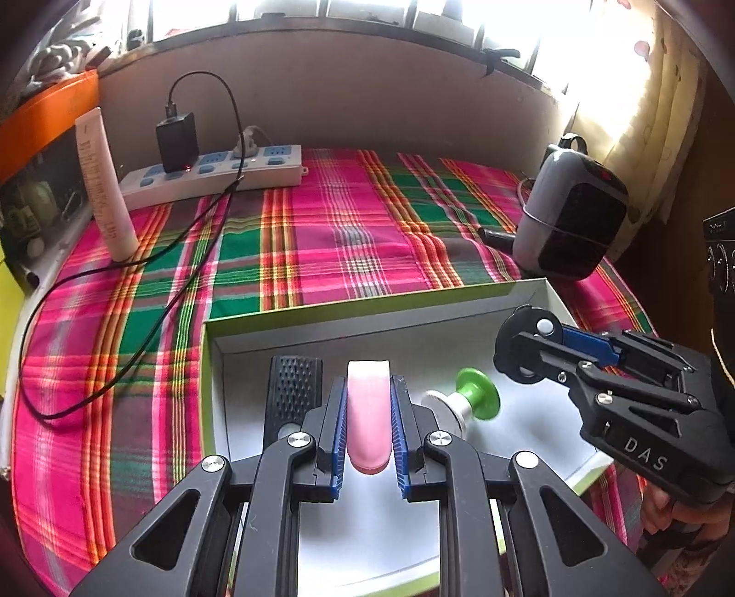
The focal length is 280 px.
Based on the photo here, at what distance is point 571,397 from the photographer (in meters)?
0.100

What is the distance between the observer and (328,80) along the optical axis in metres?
0.324

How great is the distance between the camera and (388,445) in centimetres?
9.7

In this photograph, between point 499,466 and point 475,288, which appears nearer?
point 499,466

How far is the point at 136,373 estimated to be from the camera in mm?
135

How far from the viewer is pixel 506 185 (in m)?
0.400

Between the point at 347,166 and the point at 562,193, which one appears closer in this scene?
the point at 562,193

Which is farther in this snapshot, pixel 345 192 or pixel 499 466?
pixel 345 192

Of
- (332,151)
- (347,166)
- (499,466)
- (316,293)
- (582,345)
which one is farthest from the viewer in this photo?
(332,151)

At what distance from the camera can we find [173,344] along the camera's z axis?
15.4cm

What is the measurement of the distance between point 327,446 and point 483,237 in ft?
0.866

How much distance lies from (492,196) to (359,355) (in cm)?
32.8

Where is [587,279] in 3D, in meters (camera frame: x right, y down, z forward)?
(0.279, -0.040, 0.277)

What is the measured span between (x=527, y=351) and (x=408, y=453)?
0.096 metres

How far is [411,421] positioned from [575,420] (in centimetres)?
16.4

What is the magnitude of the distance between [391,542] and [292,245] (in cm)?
21.7

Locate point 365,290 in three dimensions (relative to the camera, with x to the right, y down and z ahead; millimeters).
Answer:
(-1, -15, 203)

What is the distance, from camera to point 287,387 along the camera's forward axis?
12.9cm

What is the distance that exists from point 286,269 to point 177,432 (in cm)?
13.8

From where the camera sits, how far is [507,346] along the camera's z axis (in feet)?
0.485

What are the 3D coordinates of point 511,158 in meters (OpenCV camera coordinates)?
(0.317, -0.336, 0.496)

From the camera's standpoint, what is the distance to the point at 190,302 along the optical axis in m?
0.176

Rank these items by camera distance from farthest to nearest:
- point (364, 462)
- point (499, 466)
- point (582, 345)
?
point (582, 345) > point (364, 462) > point (499, 466)
